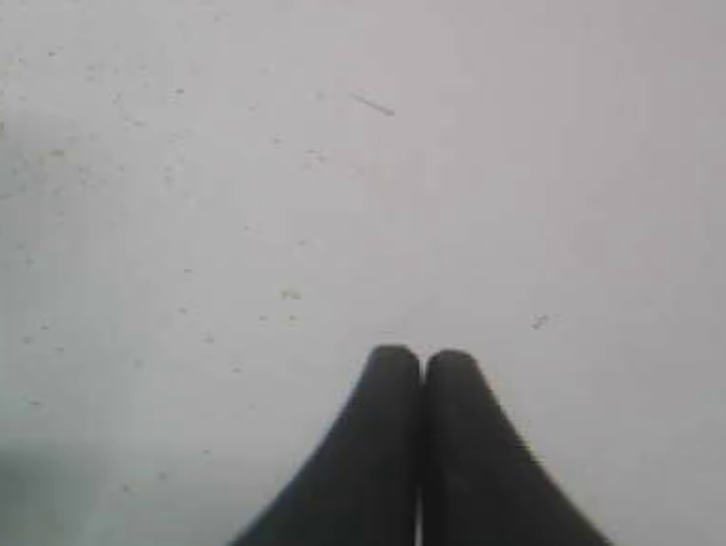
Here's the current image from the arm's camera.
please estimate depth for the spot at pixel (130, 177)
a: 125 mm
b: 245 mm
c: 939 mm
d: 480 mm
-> d
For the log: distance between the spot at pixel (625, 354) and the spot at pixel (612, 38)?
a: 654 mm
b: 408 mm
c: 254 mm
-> c
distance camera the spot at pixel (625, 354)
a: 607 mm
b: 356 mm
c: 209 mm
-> b
